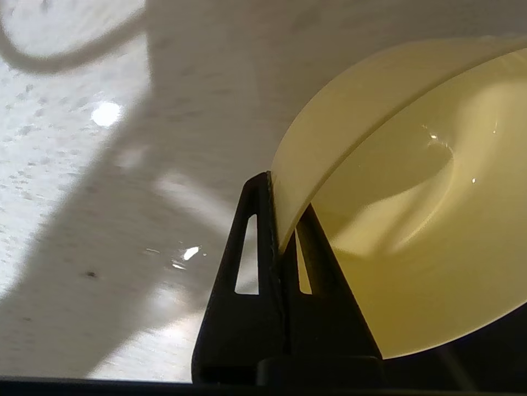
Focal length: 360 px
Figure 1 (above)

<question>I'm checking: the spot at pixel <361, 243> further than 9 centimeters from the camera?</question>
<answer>Yes</answer>
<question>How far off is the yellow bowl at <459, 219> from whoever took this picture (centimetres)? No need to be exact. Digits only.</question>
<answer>17</answer>
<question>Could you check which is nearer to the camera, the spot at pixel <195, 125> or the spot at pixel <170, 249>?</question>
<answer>spot at pixel <195, 125></answer>
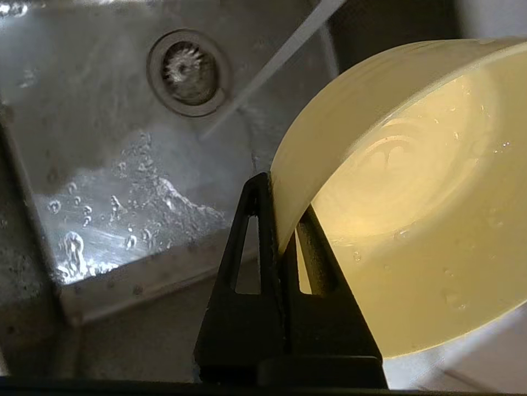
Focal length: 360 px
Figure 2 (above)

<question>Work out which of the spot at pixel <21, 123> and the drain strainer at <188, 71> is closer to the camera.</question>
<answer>spot at pixel <21, 123></answer>
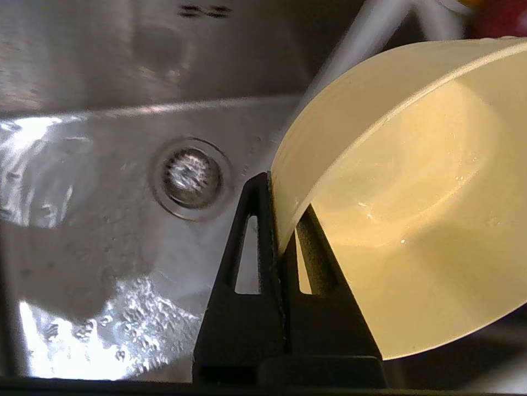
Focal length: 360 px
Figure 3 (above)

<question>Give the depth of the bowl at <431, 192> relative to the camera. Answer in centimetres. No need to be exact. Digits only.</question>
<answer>17</answer>
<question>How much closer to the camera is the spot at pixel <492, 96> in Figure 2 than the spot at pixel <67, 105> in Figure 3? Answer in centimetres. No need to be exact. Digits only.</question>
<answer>28</answer>
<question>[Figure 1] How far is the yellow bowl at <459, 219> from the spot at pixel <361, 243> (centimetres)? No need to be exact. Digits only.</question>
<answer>4</answer>
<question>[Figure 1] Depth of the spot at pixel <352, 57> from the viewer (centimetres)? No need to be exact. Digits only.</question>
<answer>17</answer>
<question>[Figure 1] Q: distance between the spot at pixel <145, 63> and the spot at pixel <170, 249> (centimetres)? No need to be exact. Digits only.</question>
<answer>11</answer>
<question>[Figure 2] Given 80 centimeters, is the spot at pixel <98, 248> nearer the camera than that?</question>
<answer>Yes</answer>
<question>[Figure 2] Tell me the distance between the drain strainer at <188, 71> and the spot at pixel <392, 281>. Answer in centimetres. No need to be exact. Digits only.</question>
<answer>42</answer>
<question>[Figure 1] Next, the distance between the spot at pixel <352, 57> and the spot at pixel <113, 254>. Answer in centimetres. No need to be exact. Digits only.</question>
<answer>17</answer>
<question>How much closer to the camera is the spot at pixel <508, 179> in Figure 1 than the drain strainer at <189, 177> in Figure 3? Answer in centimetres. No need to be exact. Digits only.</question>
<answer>34</answer>
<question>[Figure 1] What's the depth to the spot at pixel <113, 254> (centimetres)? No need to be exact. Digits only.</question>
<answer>20</answer>
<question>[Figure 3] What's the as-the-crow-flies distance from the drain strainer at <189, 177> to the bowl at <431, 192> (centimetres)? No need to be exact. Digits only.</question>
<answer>37</answer>
